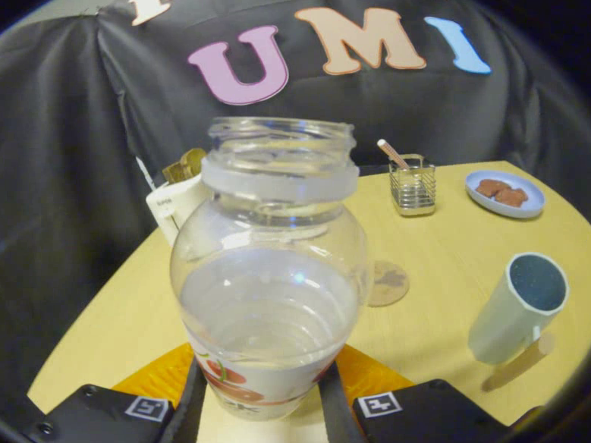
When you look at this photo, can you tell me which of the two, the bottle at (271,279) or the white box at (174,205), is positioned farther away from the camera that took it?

The white box.

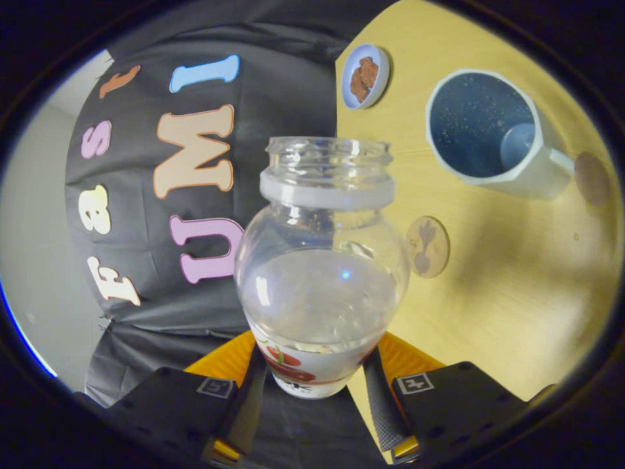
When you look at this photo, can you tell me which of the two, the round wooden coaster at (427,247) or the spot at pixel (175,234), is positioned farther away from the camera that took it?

The spot at pixel (175,234).

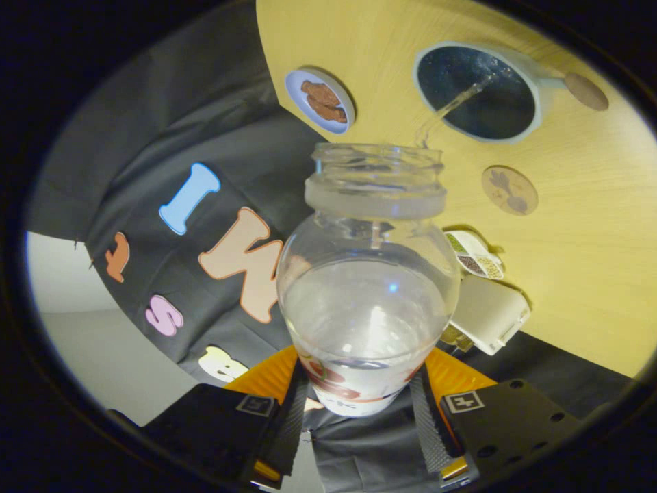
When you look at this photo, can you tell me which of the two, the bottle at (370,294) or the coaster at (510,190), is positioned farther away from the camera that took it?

The coaster.

